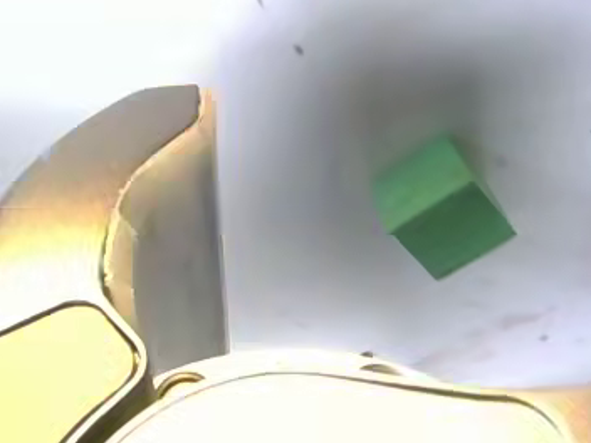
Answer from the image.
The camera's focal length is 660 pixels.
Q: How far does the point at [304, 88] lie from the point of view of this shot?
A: 11.1 in
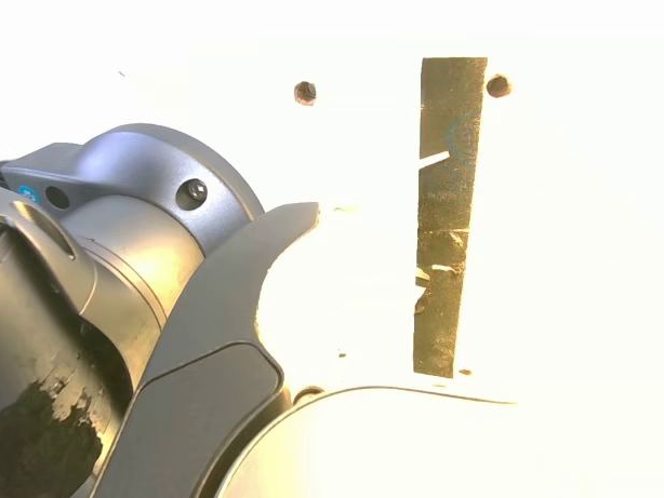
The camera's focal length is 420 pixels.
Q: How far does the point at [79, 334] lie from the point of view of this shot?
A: 4.9 in
